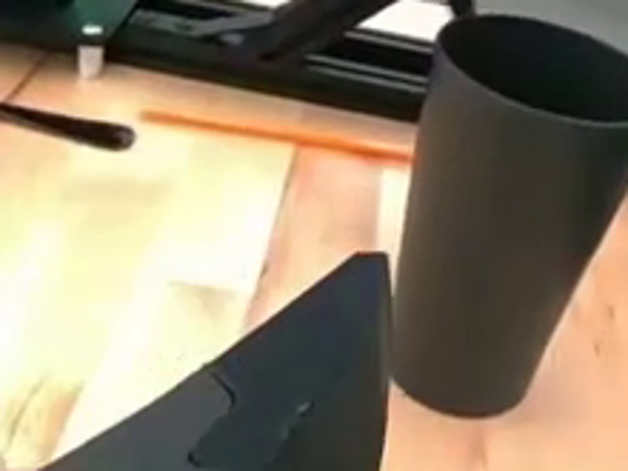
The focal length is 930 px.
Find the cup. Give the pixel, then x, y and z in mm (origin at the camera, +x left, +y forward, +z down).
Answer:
[509, 201], at (-60, 279, -10)

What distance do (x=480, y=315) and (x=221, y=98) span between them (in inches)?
9.11

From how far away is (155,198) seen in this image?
0.415m

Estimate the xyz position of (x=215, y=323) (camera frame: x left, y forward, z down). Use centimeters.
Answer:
(3.5, 35.8, 3.2)

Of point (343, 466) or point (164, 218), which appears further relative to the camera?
point (164, 218)

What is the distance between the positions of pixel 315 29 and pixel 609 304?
0.678 ft

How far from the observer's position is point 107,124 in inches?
17.72

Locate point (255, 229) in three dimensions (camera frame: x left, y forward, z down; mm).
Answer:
(23, 406, -3)

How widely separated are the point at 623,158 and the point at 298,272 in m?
0.159

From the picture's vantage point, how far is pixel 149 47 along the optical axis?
1.632 ft

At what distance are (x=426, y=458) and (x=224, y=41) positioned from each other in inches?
10.45

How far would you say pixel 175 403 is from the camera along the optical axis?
74 millimetres

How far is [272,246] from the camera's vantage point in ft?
1.309

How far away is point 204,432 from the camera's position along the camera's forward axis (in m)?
0.069

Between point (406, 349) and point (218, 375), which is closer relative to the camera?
point (218, 375)

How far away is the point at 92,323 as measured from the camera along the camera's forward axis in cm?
35.0

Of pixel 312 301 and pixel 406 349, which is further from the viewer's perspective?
pixel 406 349

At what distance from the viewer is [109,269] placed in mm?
373
